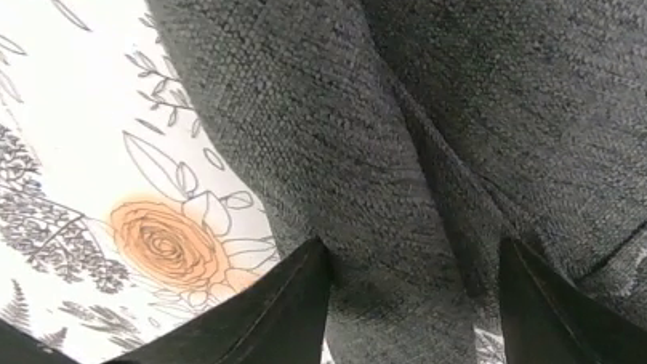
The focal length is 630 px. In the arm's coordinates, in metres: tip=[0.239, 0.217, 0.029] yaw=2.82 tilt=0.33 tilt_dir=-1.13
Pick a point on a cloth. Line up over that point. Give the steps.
Cloth: pixel (591, 21)
Spot straight below the gripper: (414, 253)
Offset right in the picture ~ 0.033 m
Offset up in the picture ~ 0.055 m
Picture right, in the arm's axes = (cos(yaw), sin(yaw)) = (cos(2.82), sin(2.82)) = (-0.949, 0.316)
Picture up, in the arm's axes = (-sin(yaw), cos(yaw)) = (-0.316, -0.949)
Move = offset right * picture right + offset up * picture up = 0.033 * (-0.949, 0.316) + 0.055 * (-0.316, -0.949) = (-0.049, -0.042) m
Goal = tip + move = (0.239, 0.217) + (-0.049, -0.042) = (0.190, 0.175) m
Distance to move = sqrt((-0.049)**2 + (-0.042)**2) = 0.065 m
Lined up already (within 0.02 m)? 0.065 >= 0.02, so no
